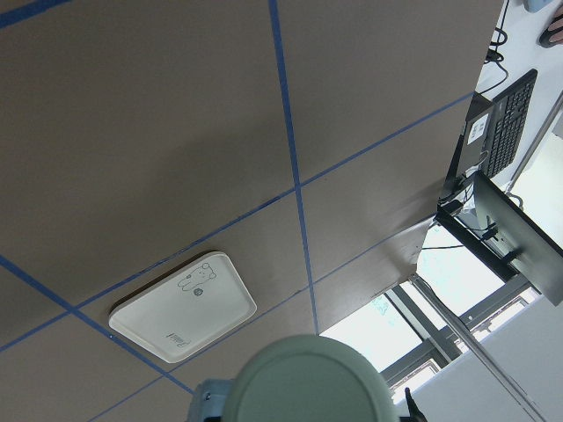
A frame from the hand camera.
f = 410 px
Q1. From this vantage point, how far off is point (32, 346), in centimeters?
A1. 62.0

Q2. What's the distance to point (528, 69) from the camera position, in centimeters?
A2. 104.2

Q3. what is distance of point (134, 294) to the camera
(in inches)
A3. 26.1

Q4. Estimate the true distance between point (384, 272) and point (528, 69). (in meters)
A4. 0.667

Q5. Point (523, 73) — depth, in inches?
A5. 41.3

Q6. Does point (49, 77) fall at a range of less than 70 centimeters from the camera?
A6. yes

